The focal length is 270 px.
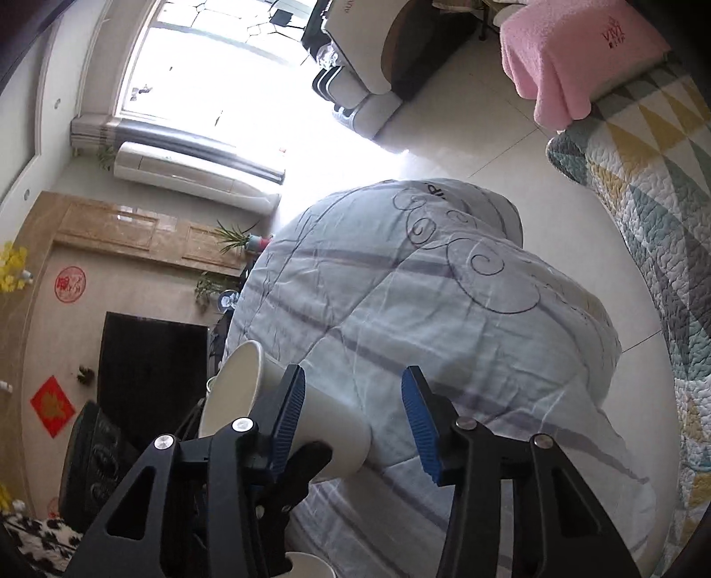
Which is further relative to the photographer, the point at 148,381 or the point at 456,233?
the point at 148,381

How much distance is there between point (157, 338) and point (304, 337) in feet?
6.023

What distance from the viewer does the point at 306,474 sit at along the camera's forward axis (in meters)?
0.113

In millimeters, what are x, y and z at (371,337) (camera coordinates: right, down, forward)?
(13, 21, 174)

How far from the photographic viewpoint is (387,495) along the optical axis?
0.138 metres

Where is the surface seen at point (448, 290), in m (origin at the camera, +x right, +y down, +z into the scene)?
(0.051, -0.008, 0.137)

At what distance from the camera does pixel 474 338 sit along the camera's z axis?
0.121 metres

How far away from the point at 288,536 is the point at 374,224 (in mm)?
328

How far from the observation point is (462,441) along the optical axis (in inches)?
2.83

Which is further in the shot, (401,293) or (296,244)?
(296,244)

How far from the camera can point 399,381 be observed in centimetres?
15.0

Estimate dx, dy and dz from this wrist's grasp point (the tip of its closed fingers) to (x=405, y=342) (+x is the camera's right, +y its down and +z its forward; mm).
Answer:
(30, -15, 23)

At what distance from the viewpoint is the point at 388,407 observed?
153 millimetres

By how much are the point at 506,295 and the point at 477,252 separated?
0.031m

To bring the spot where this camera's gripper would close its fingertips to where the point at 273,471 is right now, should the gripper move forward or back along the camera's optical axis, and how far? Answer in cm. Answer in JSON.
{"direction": "back", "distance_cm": 6.2}

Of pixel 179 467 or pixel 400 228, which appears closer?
pixel 179 467

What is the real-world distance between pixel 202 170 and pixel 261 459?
105.52 inches

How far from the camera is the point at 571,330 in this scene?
0.330 feet

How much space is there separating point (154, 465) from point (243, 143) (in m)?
3.045

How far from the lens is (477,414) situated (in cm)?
11.1

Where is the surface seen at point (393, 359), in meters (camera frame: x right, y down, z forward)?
(0.025, 0.031, 0.156)

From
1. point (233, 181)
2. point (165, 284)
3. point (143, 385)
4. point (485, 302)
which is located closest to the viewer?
point (485, 302)

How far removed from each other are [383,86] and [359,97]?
0.154 meters

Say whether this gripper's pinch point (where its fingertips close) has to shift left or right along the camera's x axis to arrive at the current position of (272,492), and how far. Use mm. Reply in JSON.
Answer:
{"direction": "left", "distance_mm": 38}

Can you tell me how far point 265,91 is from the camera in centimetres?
211.8

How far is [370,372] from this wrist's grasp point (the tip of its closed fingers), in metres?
0.042

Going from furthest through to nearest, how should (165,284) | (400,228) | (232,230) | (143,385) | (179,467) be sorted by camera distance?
(232,230)
(165,284)
(143,385)
(400,228)
(179,467)
